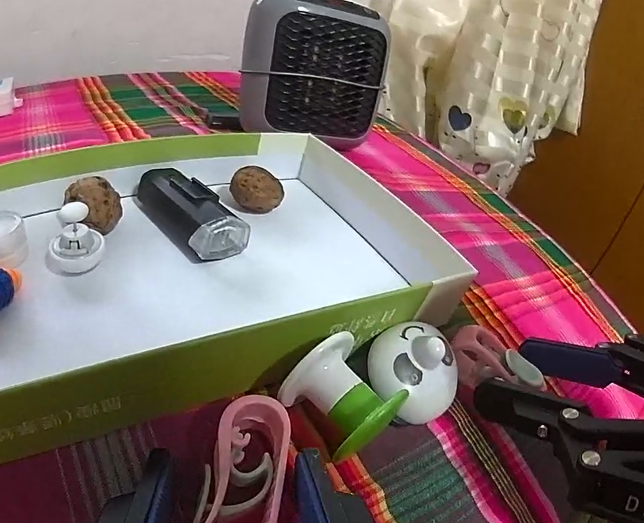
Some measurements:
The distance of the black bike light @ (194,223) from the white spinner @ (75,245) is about 5.4 cm.
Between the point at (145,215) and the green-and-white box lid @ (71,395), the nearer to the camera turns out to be the green-and-white box lid @ (71,395).
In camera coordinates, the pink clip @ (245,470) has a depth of 11.4 cm.
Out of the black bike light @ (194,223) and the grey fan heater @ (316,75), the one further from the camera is the grey fan heater.
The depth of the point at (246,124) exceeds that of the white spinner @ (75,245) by 16.5 cm.
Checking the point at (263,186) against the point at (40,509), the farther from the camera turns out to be the point at (263,186).
